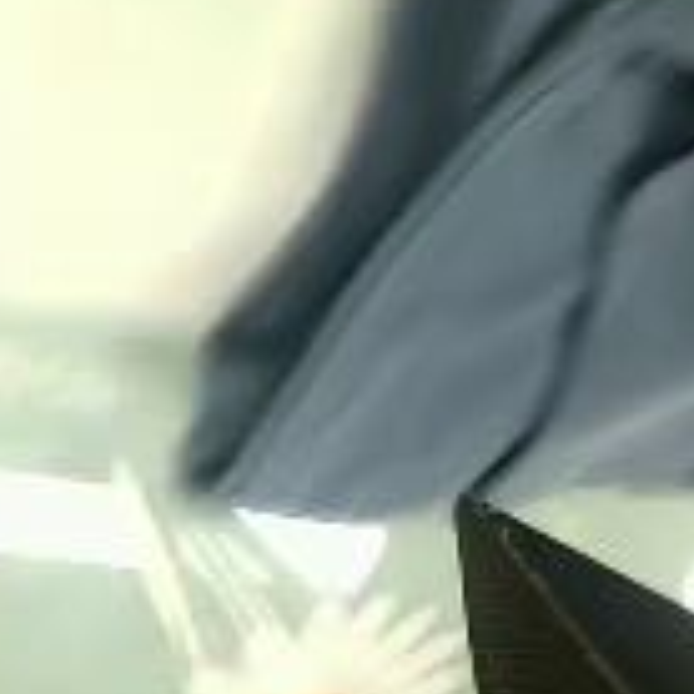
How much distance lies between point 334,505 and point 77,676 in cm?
8.2

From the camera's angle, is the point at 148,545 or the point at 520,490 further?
the point at 520,490

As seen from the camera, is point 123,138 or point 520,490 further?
point 520,490

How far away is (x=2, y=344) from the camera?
9.75 inches

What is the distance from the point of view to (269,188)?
0.860 feet

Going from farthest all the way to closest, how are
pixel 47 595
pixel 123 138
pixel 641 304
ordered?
1. pixel 641 304
2. pixel 47 595
3. pixel 123 138

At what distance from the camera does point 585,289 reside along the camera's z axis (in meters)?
0.335

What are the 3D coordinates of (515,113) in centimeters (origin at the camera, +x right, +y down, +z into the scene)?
(3.8, -5.4, 28.2)

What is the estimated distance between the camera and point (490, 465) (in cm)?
35.7

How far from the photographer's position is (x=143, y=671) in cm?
32.4

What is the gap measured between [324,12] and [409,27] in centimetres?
2.2

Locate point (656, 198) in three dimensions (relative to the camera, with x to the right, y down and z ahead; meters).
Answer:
(0.082, -0.040, 0.331)

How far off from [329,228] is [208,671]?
13.7cm

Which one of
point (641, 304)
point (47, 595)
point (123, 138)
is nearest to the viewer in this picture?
point (123, 138)

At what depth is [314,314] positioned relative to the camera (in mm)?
289

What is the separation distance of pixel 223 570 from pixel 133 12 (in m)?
0.155

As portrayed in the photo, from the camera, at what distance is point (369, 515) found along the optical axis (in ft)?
1.112

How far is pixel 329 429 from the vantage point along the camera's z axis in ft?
1.029

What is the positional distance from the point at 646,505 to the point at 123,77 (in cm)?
25.0

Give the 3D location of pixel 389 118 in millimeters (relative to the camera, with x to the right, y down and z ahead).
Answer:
(9, -51, 269)

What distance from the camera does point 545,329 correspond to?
33.6 cm

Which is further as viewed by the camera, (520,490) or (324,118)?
(520,490)

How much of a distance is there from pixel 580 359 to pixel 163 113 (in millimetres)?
160
